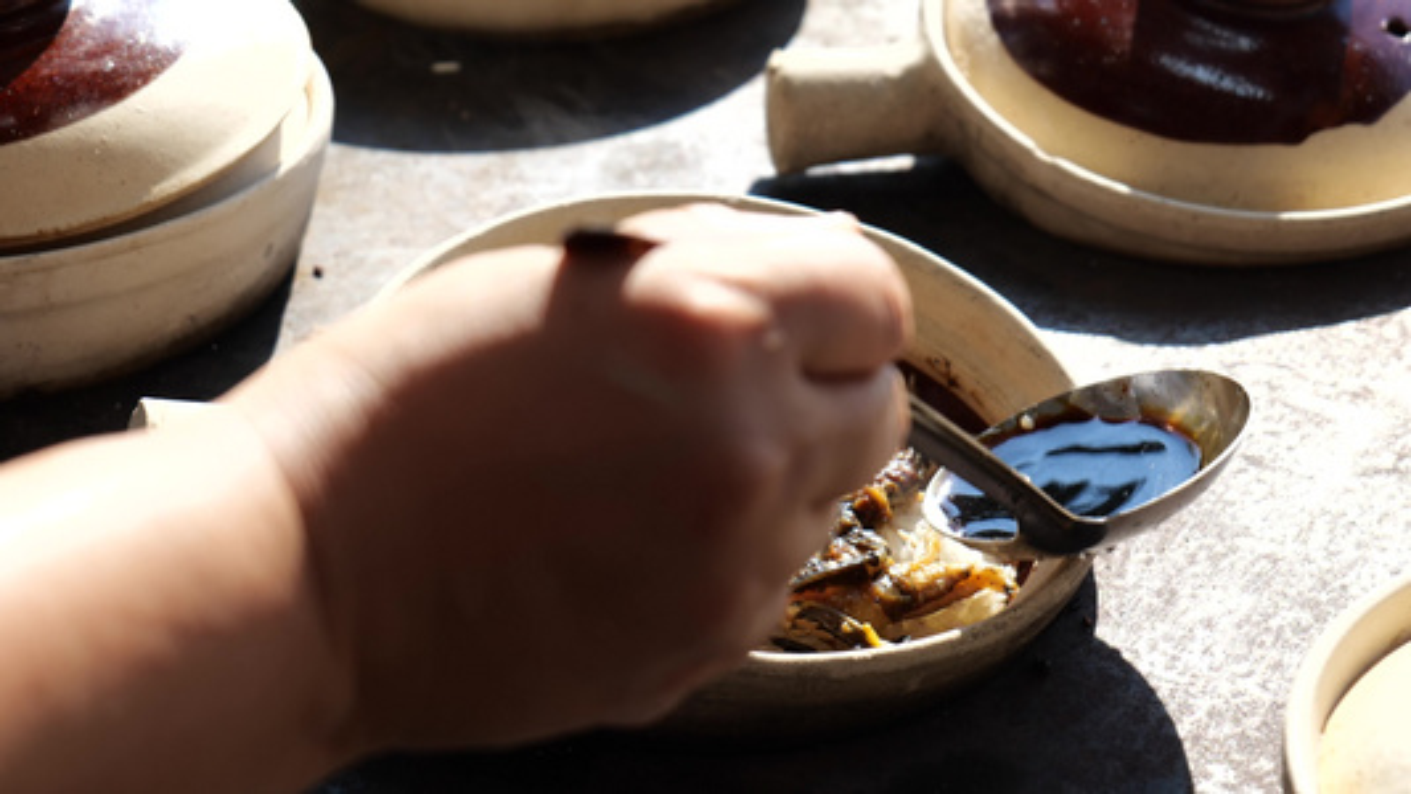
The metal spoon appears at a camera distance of 64.2 cm.
